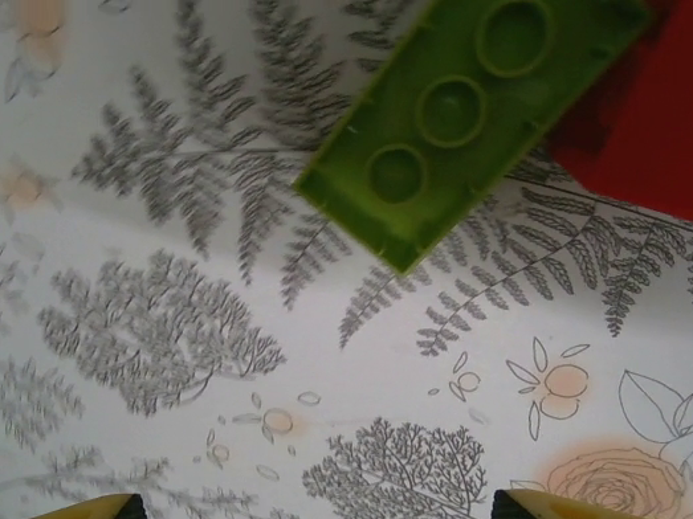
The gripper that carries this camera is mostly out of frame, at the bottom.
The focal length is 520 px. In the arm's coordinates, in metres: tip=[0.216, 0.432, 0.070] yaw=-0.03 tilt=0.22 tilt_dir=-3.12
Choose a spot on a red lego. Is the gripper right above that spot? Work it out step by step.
Red lego: pixel (647, 139)
Where the gripper would land: (361, 360)
Error right in the image ~ 0.046 m
Error up in the image ~ 0.061 m
Image right, in the arm's axes = (cos(yaw), sin(yaw)) = (cos(-0.03), sin(-0.03)) = (1.000, -0.030)
Image up, in the arm's axes = (-sin(yaw), cos(yaw)) = (0.030, 1.000)
Move = error right * image right + error up * image up = 0.046 * (1.000, -0.030) + 0.061 * (0.030, 1.000) = (0.048, 0.060) m
Target = tip + move = (0.216, 0.432) + (0.048, 0.060) = (0.264, 0.492) m
Distance to move = sqrt(0.048**2 + 0.060**2) = 0.077 m
Lined up (within 0.02 m)? 0.077 >= 0.02, so no
